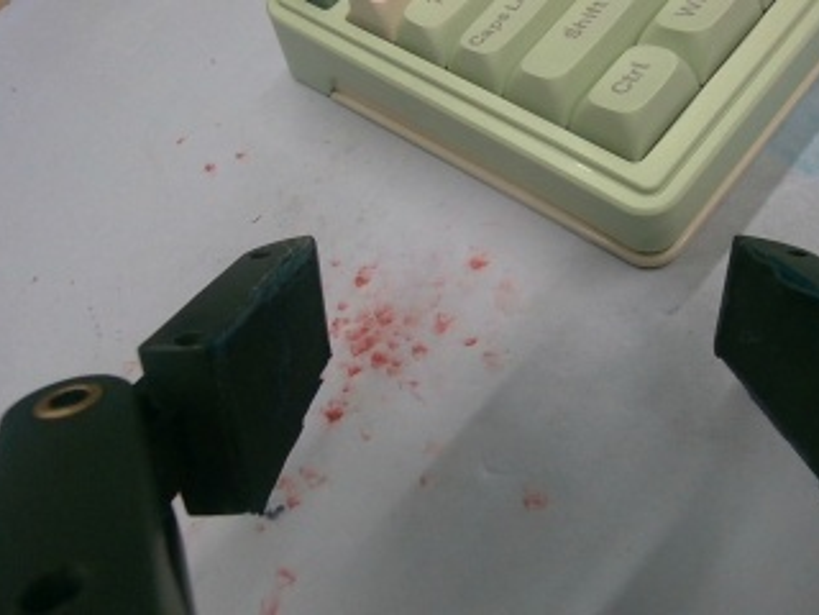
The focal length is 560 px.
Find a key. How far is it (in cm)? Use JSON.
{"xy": [643, 93], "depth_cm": 10.9}
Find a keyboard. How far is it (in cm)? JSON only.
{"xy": [605, 106], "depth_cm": 11.1}
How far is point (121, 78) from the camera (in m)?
0.230
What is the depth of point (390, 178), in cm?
16.0
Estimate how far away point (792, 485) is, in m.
0.099
